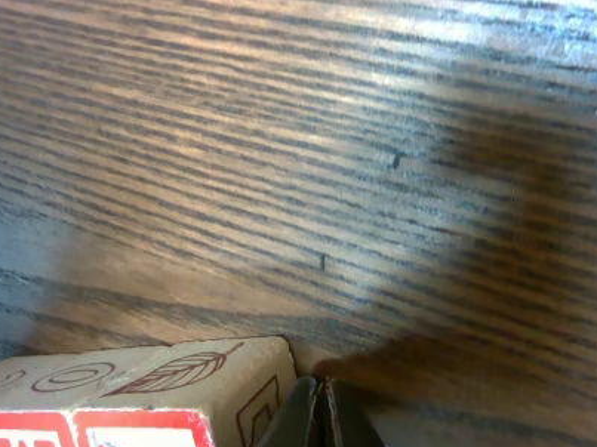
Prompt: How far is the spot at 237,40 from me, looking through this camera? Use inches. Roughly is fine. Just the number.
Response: 4

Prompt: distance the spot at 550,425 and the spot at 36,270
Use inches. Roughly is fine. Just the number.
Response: 5

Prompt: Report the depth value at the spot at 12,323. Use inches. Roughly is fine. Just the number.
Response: 5

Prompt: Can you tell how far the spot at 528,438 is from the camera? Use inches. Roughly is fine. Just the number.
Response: 3

